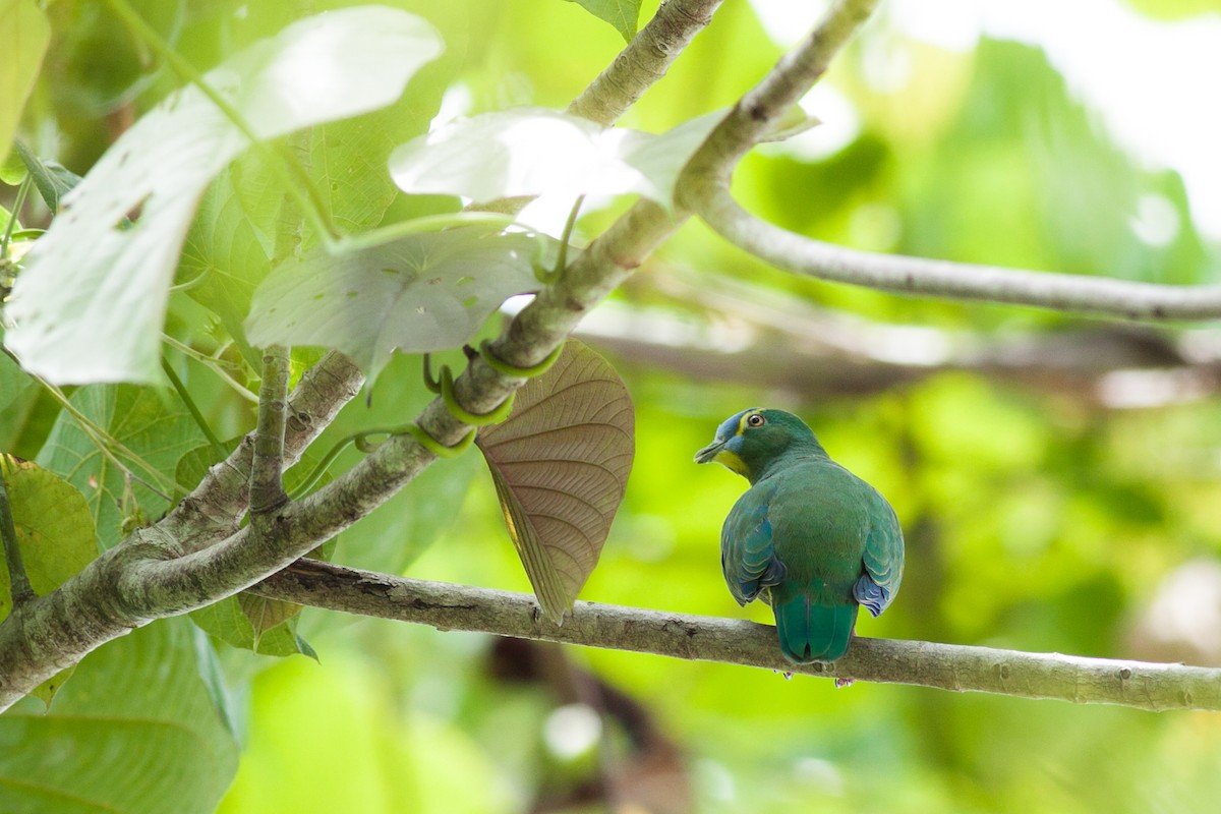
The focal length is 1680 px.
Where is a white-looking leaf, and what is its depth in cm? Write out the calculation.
Position in the image: (545, 157)
Edges: (390, 161), (697, 147)
Apparent size = sqrt((697 - 390)^2 + (161 - 147)^2) = 307 px
Physical size ≈ 18.4 cm
Distance = focal length * physical size / apparent size = 1680 * 18.4 / 307 = 100.7 cm
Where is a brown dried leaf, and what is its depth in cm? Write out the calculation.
Position in the image: (562, 471)
Edges: (547, 613), (579, 342)
Apparent size = sqrt((579 - 547)^2 + (613 - 342)^2) = 273 px
Physical size ≈ 20.0 cm
Distance = focal length * physical size / apparent size = 1680 * 20.0 / 273 = 123.1 cm
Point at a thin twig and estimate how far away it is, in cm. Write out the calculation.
Position in the image: (270, 435)
Edges: (263, 531), (277, 346)
Apparent size = sqrt((277 - 263)^2 + (531 - 346)^2) = 186 px
Physical size ≈ 12.2 cm
Distance = focal length * physical size / apparent size = 1680 * 12.2 / 186 = 110.2 cm
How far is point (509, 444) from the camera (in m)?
1.23
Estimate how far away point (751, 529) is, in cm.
151.3
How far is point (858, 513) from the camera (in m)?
1.50
